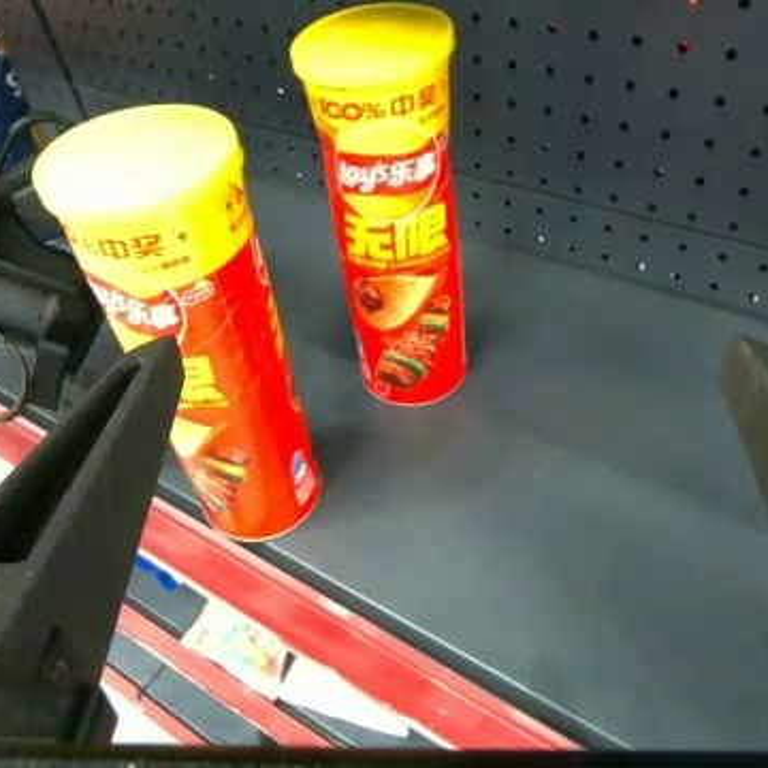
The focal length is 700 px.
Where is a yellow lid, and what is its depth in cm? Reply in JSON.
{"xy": [380, 43], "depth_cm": 27.7}
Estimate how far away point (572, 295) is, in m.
0.479
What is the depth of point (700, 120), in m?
0.389
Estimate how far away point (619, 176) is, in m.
0.437
